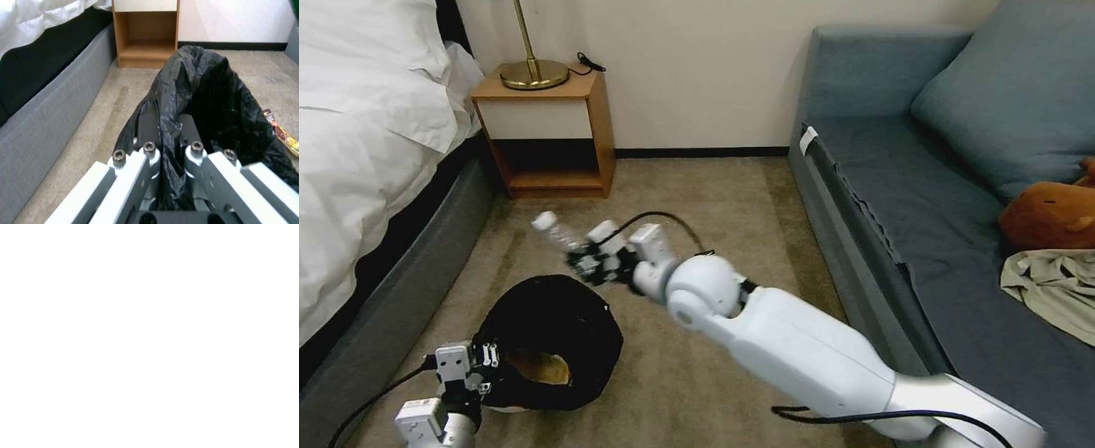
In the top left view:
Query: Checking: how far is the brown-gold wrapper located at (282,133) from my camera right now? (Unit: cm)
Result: 59.3
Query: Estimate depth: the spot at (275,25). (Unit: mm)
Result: 1088
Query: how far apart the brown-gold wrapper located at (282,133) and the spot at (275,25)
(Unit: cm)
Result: 82.5
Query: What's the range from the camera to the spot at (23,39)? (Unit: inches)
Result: 15.1
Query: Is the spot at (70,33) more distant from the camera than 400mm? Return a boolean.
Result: true
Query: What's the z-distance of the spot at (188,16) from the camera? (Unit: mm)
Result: 1146
